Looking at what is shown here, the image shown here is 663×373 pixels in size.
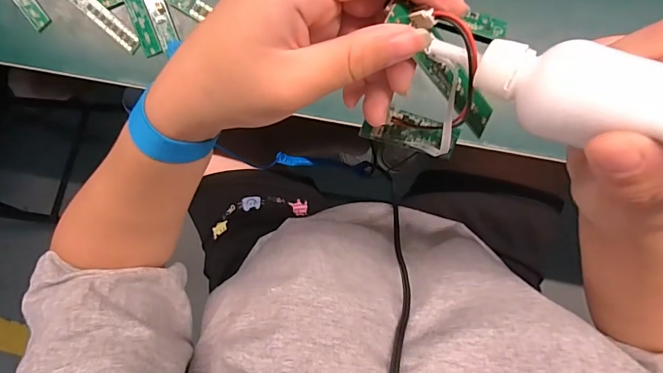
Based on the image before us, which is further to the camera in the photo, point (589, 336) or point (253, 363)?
point (589, 336)

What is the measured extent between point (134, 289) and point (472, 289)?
238 mm

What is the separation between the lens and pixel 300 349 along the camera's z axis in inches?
9.28

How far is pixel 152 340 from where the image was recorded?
235mm

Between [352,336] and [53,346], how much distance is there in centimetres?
17.0

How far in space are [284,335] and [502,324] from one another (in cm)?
13.7

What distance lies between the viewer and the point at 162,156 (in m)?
0.199

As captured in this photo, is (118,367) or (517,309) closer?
(118,367)

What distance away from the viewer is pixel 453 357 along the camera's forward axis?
0.252 meters

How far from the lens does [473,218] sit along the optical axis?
0.528 meters

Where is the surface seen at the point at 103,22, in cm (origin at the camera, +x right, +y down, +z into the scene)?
(-21.7, -15.6, 36.2)

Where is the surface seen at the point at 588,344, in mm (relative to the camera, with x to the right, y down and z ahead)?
(152, 94, 265)

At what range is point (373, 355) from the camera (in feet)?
0.795

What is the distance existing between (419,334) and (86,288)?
0.210 meters

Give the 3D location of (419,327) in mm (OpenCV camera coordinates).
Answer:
(56, 92, 276)

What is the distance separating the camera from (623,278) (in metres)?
0.263

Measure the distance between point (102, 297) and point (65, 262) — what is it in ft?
0.172

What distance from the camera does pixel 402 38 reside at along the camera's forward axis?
0.157 m

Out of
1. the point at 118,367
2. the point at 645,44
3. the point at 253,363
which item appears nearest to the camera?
the point at 645,44

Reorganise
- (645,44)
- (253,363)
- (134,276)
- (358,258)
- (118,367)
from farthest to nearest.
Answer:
(358,258), (134,276), (253,363), (118,367), (645,44)

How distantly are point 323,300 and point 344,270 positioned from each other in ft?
0.172

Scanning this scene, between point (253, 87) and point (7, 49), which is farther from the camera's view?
point (7, 49)

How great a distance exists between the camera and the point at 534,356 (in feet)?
0.829
